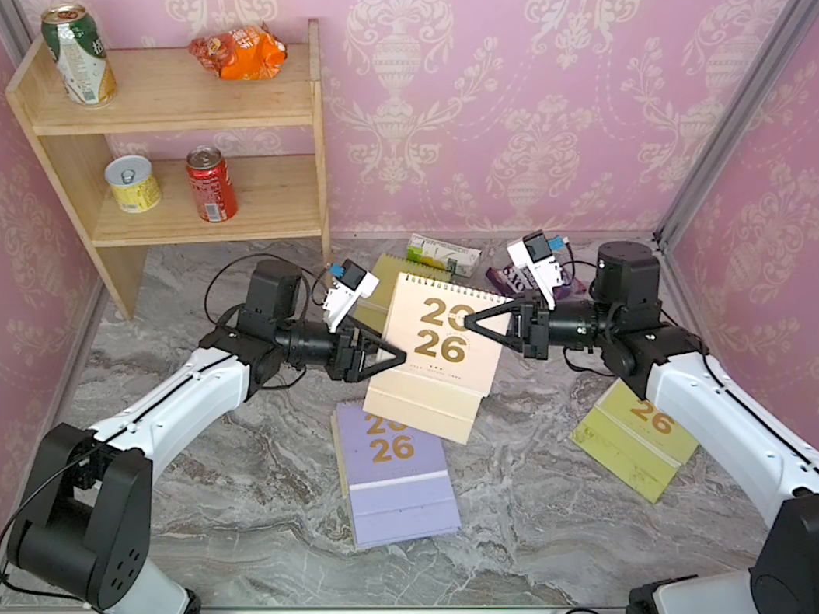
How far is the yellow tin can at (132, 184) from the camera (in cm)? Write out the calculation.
Endpoints: (125, 155), (139, 214)
Real size ≈ 10.3 cm
Apparent size = √((139 - 125)² + (214 - 155)²) = 61 px
Focal length ≈ 580 px
Distance = focal length × real size / apparent size = 580 × 10.3 / 61 = 97.9 cm
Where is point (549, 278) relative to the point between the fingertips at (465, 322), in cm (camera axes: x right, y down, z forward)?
9.5, -5.5, -4.1
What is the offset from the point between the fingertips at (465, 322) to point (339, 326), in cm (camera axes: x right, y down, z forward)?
-16.2, 0.4, -1.0
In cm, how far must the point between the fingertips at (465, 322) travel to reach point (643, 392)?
22.2
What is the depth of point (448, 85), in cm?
99.1
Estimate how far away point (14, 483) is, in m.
0.93
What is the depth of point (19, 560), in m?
0.46
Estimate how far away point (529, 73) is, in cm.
97.5
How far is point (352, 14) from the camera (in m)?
0.90
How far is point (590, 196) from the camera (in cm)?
119.0
